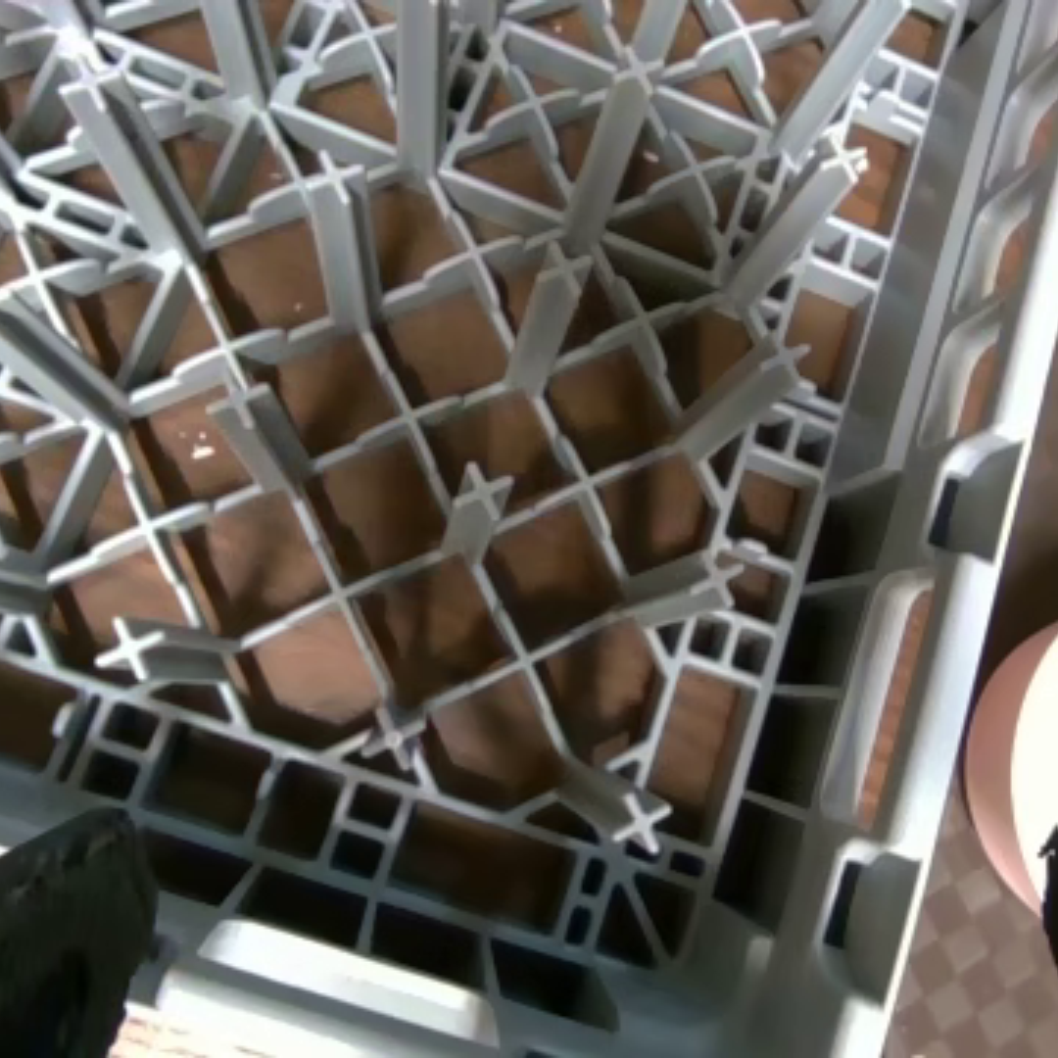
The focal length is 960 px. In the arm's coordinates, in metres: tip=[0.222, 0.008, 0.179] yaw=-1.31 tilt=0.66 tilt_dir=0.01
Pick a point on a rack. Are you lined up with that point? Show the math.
Rack: at (380, 442)
Spot straight below the gripper: (462, 758)
Error right in the image ≈ -0.028 m
Error up in the image ≈ 0.092 m
Image right, in the arm's axes = (cos(yaw), sin(yaw)) = (cos(-1.31), sin(-1.31)) = (0.258, -0.966)
Image up, in the arm's axes = (-sin(yaw), cos(yaw)) = (0.966, 0.258)
Move = error right × image right + error up × image up = -0.028 × (0.258, -0.966) + 0.092 × (0.966, 0.258) = (0.082, 0.051) m
New position = tip + move = (0.222, 0.008) + (0.082, 0.051) = (0.304, 0.059) m
Distance to move = √(0.082² + 0.051²) = 0.097 m
Lined up (within 0.02 m)? 0.097 ≥ 0.02, so no
